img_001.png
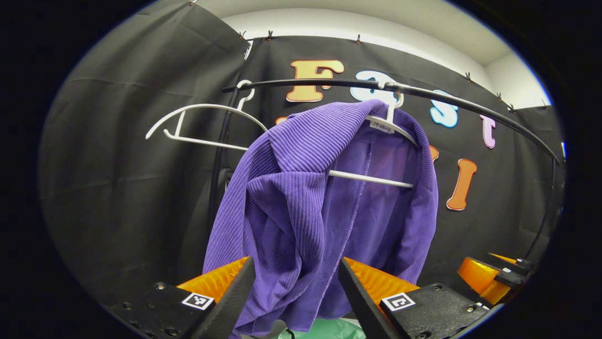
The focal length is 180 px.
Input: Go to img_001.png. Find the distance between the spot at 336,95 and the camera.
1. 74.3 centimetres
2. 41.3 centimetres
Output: 1. 74.3 centimetres
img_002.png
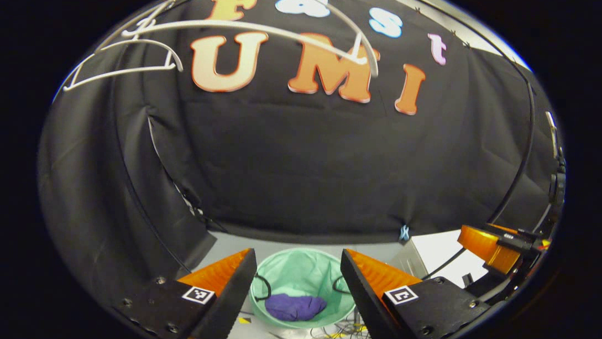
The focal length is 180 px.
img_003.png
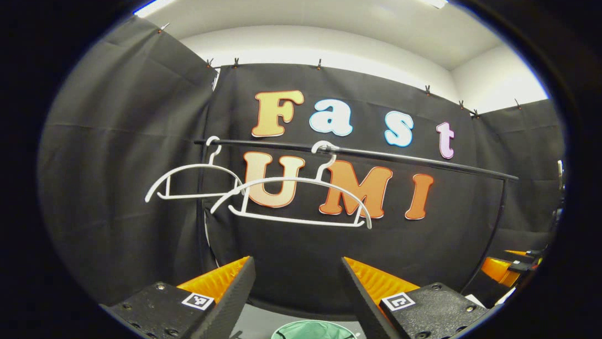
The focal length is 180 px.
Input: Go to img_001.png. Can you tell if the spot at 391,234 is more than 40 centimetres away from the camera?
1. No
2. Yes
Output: 1. No
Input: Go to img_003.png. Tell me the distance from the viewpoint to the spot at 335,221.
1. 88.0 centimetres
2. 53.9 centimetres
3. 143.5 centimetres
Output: 1. 88.0 centimetres
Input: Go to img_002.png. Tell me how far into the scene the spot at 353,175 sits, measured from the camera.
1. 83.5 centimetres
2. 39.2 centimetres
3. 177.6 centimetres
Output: 1. 83.5 centimetres
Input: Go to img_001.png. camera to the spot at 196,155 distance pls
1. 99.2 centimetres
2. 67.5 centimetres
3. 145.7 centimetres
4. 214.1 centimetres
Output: 2. 67.5 centimetres
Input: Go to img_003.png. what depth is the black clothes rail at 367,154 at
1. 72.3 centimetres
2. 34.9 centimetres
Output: 2. 34.9 centimetres
